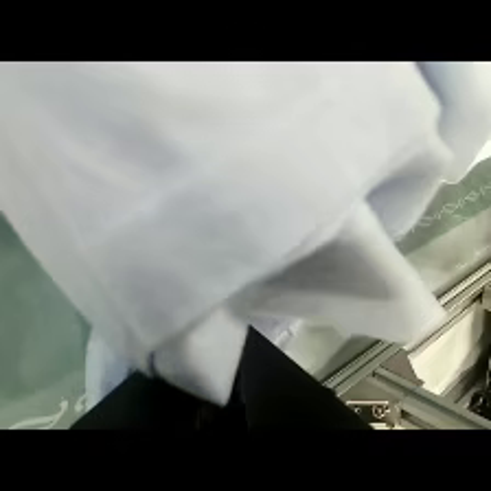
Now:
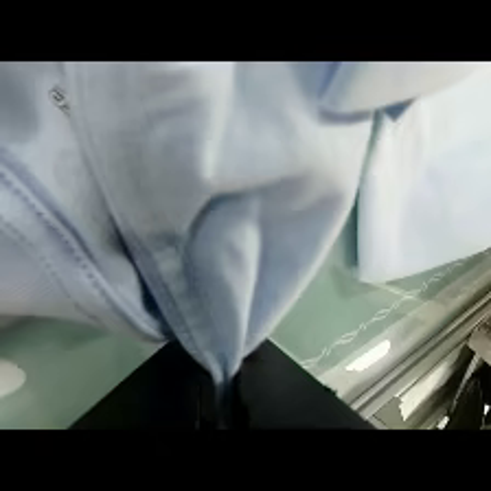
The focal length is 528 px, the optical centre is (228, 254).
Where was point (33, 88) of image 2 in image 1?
out of view
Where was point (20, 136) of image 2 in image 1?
out of view
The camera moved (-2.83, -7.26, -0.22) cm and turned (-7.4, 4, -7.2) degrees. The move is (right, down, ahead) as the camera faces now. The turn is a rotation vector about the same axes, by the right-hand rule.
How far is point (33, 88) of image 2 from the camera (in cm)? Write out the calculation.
Match in image 1: out of view, so can't triangulate
Depth by eye: about 11.4 cm
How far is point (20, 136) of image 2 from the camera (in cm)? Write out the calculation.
Match in image 1: out of view, so can't triangulate
Depth by eye: about 11.7 cm
